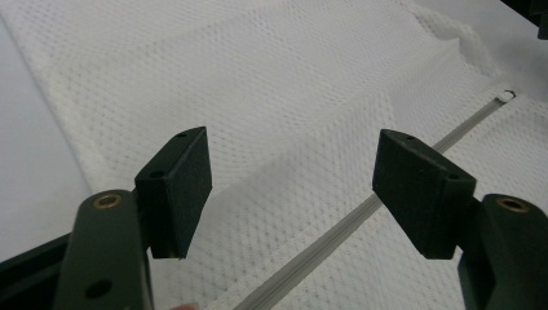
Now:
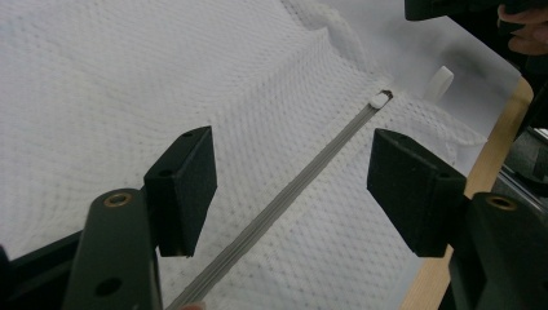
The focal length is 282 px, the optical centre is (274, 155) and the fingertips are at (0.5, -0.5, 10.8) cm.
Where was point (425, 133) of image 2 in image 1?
[545, 127]
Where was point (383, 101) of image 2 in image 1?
[509, 97]
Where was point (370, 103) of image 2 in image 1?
[497, 98]
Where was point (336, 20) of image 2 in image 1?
[468, 32]
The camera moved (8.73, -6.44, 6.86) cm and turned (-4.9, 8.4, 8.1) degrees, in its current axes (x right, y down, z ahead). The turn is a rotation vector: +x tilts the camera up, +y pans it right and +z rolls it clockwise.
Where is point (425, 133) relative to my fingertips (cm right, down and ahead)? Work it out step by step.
In image 1: (545, 127)
Lens distortion: small
With the camera's turn undone = (545, 127) rotated by (4.9, -8.4, -8.1) degrees = (471, 75)
Shift in y = 75 − 133 = -58 px
Pixels from centre = 75 − 155 = -80 px
Depth = (focal length × move down − pixels from centre × move ahead) / shift = (282 × (-6.44) − (-80) × 6.86) / (-58) = (-1816.08 − (-548.8)) / (-58) = -1267.28 / (-58) = 21.8 cm
Right of the camera ≈ 11.8 cm
Down from the camera ≈ -1.7 cm
Offset = (right, down, depth) − fingertips = (11.8, -1.7, 21.8) − (0.5, -0.5, 10.8) = (11.3, -1.2, 11.0) cm
Between the fingers? no
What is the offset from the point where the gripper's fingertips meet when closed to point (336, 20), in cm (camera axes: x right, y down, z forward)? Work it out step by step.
In image 1: (468, 32)
Lens distortion: small
With the camera's turn undone = (468, 32) rotated by (4.9, -8.4, -8.1) degrees = (400, -9)
Shift in x = 400 − 336 = 64 px
Pixels from centre = 400 − 274 = 126 px
Depth = (focal length × move right − pixels from centre × move ahead) / shift = (282 × 8.73 − 126 × 6.86) / 64 = (2461.86 − 864.36) / 64 = 1597.5 / 64 = 25.0 cm
Right of the camera ≈ 5.6 cm
Down from the camera ≈ -12.1 cm
Offset = (right, down, depth) − fingertips = (5.6, -12.1, 25.0) − (0.5, -0.5, 10.8) = (5.1, -11.6, 14.2) cm
Between the fingers? no
